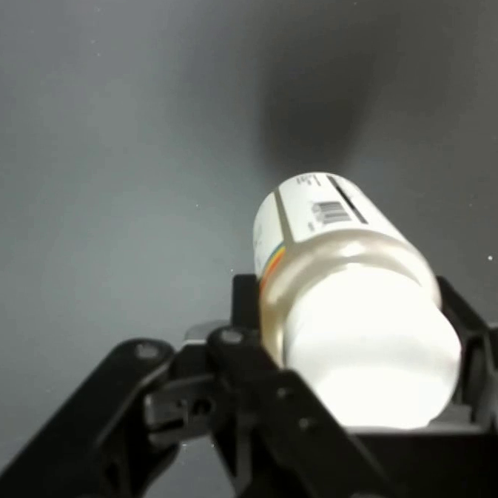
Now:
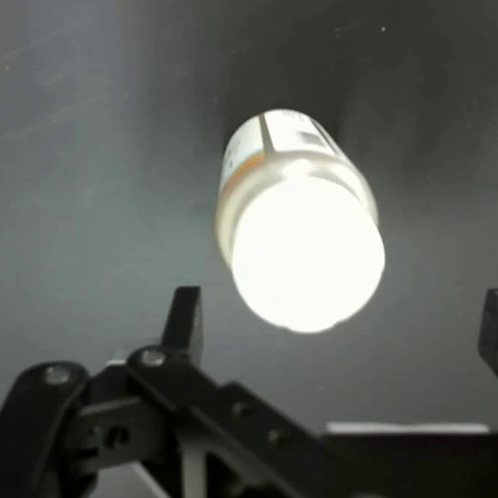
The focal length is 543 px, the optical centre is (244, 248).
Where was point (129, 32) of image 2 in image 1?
hidden
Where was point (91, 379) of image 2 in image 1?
on the gripper
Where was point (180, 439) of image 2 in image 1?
on the gripper
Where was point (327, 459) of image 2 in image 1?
on the gripper
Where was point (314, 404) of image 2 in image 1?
out of view
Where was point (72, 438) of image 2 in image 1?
on the gripper
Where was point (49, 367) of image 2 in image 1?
on the gripper
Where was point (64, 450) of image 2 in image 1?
on the gripper
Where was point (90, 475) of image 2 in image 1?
on the gripper
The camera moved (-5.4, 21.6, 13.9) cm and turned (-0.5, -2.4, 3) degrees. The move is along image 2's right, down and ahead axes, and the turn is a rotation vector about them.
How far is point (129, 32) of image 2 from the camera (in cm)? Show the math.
Same point in image 1: hidden, so can't triangulate
Depth by eye ≈ 21.9 cm
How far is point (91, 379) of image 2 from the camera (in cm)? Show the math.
Same point in image 1: it moves with the camera, so can't triangulate
Depth by eye ≈ 11.5 cm
